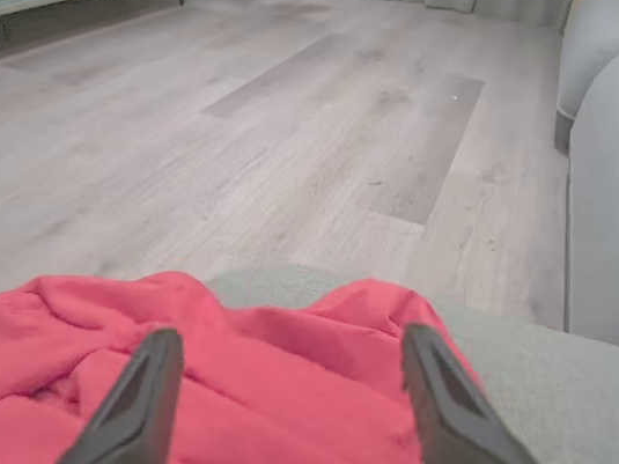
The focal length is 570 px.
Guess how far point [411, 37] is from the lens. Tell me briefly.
Roughly 2.81 metres.

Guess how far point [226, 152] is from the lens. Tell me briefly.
Roughly 1.48 metres.

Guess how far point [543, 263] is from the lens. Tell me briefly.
Roughly 1.19 metres.

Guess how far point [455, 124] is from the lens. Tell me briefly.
Roughly 1.85 metres.

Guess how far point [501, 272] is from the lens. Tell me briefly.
Roughly 1.14 metres.

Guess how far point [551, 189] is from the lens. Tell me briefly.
Roughly 1.51 metres.

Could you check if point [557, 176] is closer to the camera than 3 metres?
yes

